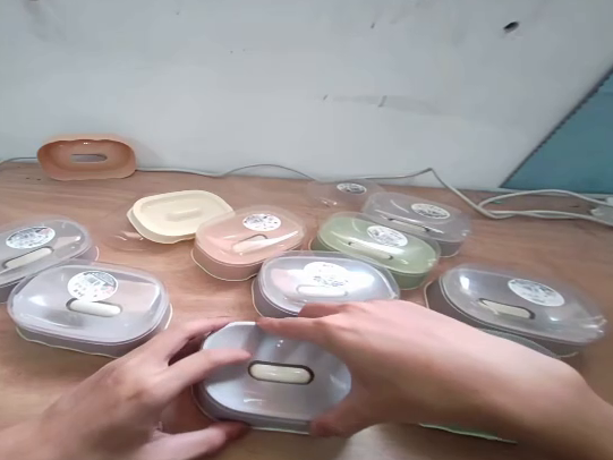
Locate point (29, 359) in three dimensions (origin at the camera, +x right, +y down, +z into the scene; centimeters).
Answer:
(-23.0, 14.6, 26.3)

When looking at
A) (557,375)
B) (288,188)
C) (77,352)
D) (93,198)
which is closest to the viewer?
(557,375)

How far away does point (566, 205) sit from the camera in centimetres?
71.7

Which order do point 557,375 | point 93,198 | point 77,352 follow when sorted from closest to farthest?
1. point 557,375
2. point 77,352
3. point 93,198

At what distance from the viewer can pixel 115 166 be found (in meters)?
0.498

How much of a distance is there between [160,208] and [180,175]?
0.168 meters

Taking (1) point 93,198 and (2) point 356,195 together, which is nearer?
(1) point 93,198

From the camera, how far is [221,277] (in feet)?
1.271

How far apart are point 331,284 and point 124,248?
0.243m

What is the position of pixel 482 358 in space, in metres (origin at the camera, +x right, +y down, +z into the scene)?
(0.081, 0.081, 0.205)

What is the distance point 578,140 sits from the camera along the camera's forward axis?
2.162ft

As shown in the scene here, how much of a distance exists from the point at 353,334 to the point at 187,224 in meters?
0.262

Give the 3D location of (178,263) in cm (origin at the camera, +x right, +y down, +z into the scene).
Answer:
(-14.5, 5.1, 39.3)

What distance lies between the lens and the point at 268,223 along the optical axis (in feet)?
1.338

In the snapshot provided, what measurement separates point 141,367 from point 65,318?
0.116 m

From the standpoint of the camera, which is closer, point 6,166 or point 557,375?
point 557,375

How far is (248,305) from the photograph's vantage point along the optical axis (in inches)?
14.23

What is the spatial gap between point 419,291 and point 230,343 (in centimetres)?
23.5

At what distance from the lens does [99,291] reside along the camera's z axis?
0.278 metres

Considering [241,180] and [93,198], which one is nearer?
[93,198]

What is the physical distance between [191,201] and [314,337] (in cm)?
27.8

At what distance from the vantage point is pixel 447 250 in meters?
0.509

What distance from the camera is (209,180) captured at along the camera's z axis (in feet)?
1.830
